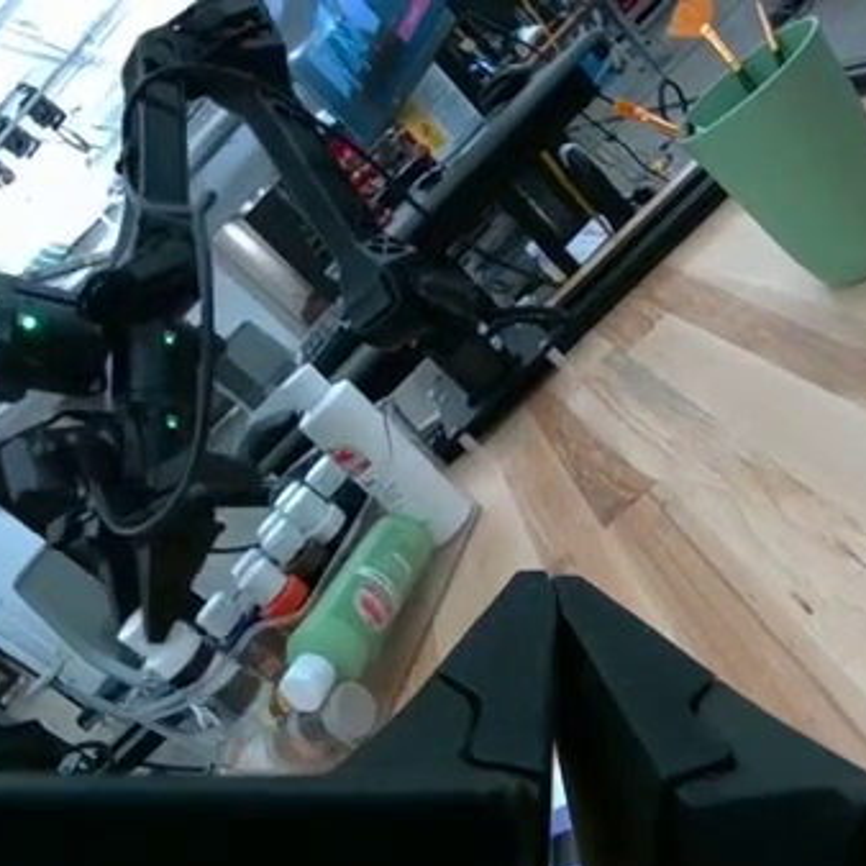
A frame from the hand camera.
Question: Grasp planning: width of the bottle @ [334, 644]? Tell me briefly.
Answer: Probably around 4.9 centimetres.

